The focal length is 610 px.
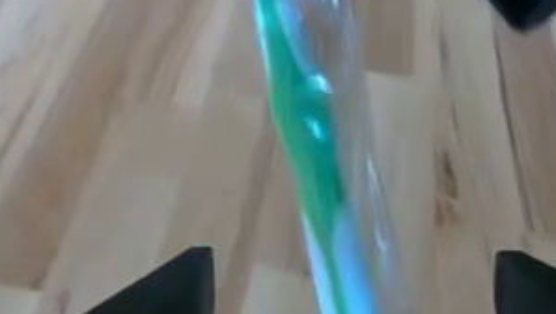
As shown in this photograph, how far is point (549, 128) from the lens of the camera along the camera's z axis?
35.4cm

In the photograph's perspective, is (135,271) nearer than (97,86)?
Yes

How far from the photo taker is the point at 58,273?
10.60 inches

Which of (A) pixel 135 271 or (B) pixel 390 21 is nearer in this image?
(A) pixel 135 271

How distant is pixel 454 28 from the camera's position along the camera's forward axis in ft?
1.324

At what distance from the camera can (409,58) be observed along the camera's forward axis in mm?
382

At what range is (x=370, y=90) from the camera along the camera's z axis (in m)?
0.360

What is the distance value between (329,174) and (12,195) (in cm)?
23.1

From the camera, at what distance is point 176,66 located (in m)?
0.357

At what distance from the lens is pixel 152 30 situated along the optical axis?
1.231ft

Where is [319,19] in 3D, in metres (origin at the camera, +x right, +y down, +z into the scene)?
(0.007, -0.022, 0.099)

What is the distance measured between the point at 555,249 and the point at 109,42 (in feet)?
0.900

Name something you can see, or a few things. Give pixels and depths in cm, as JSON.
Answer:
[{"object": "wrapped toothbrush", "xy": [316, 176], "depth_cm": 10.7}]

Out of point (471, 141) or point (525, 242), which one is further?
point (471, 141)

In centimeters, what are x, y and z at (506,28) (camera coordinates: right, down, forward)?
(15.7, -8.7, 41.0)

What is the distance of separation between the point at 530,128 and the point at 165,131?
21.1 cm

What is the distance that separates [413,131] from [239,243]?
0.123 meters

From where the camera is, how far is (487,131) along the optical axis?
1.140 feet
